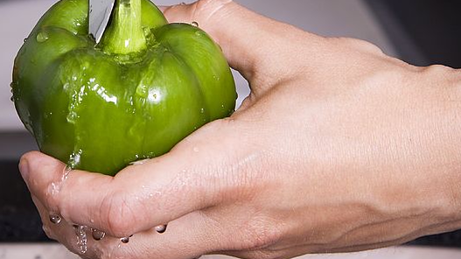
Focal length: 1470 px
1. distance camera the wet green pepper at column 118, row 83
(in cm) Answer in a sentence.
Along the camera's viewing axis, the wet green pepper at column 118, row 83 is 56.4 cm out.
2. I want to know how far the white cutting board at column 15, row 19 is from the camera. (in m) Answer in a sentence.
The estimated depth of the white cutting board at column 15, row 19 from the camera is 0.959 m.
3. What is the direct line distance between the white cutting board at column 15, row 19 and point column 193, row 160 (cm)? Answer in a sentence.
Measured point to point, the white cutting board at column 15, row 19 and point column 193, row 160 are 42.0 cm apart.
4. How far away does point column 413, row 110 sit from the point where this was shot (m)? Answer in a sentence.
The estimated depth of point column 413, row 110 from the camera is 0.581 m.
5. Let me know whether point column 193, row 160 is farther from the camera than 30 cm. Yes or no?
Yes
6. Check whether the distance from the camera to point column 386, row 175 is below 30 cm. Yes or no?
No
